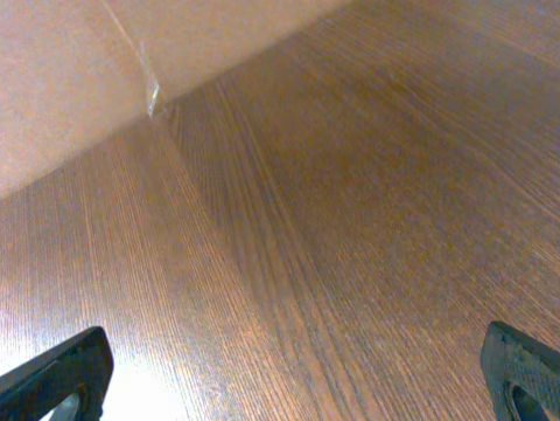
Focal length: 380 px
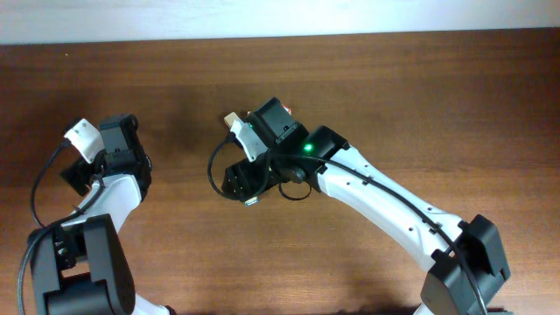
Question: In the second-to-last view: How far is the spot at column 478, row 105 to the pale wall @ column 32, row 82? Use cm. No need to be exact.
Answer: 40cm

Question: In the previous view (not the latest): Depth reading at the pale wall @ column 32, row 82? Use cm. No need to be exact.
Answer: 36cm

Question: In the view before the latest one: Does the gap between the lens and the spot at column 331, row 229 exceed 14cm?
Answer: yes

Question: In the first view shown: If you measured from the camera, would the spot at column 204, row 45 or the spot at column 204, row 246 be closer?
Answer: the spot at column 204, row 246

